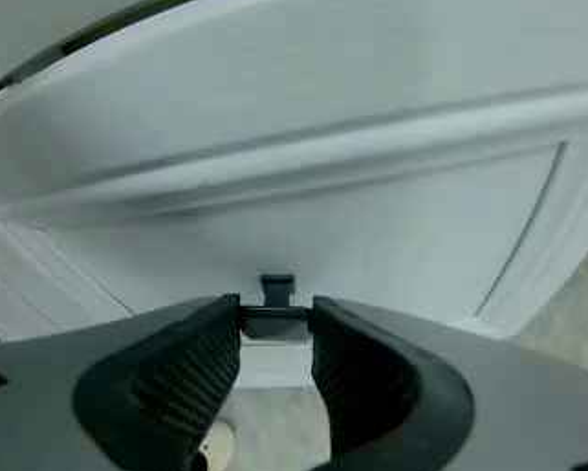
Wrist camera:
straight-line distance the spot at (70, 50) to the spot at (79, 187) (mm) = 64
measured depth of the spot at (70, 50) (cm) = 8.2
